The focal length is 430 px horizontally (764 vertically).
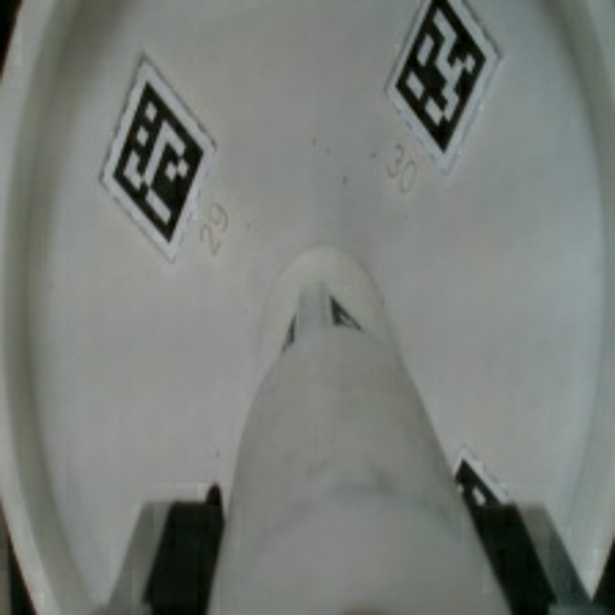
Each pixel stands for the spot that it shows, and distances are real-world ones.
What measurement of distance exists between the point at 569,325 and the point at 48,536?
180mm

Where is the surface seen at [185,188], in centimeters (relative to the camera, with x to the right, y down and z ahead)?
(-4.0, -2.0, 13.7)

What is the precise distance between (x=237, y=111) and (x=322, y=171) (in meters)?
0.028

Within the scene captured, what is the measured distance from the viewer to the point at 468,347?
0.149 m

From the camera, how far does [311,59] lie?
0.133 metres

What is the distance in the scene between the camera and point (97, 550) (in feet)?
0.497

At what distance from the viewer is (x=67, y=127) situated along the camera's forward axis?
13.2cm

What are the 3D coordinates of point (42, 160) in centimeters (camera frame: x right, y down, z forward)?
(-8.1, -2.4, 13.1)

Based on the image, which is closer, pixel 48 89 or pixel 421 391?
pixel 48 89

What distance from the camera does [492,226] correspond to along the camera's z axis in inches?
5.64

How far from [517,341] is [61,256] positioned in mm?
150

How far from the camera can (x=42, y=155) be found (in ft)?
0.429

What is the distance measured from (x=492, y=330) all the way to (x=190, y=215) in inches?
4.05

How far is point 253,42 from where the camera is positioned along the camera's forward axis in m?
0.132

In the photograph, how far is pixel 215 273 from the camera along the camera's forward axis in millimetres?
141

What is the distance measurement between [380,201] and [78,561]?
125mm

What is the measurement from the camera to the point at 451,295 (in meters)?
0.146

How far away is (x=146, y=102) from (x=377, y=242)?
0.076m

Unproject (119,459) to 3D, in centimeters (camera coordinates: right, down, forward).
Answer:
(-6.5, 3.0, 14.8)

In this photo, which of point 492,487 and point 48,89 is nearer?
point 48,89
